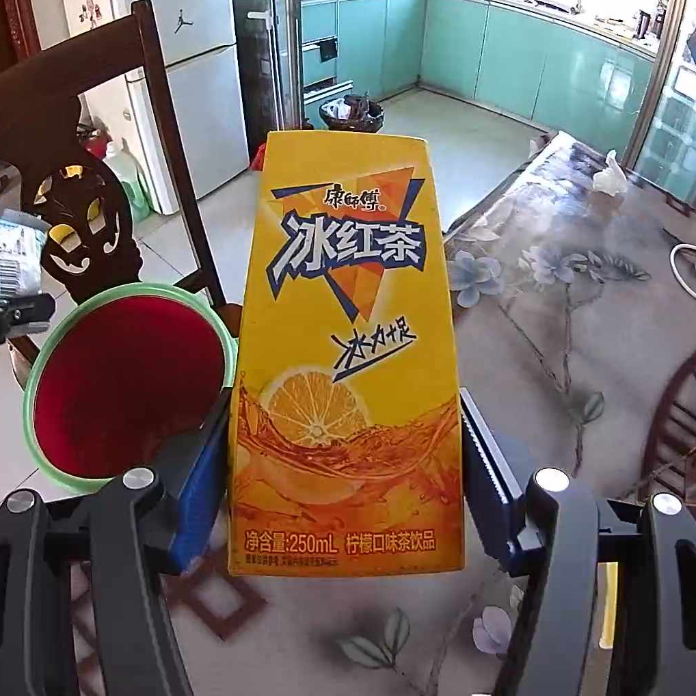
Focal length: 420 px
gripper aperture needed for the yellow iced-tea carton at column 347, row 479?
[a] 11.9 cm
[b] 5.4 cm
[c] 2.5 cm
[b] 5.4 cm
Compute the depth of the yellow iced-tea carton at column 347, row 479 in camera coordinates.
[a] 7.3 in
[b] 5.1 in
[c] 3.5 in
[c] 3.5 in
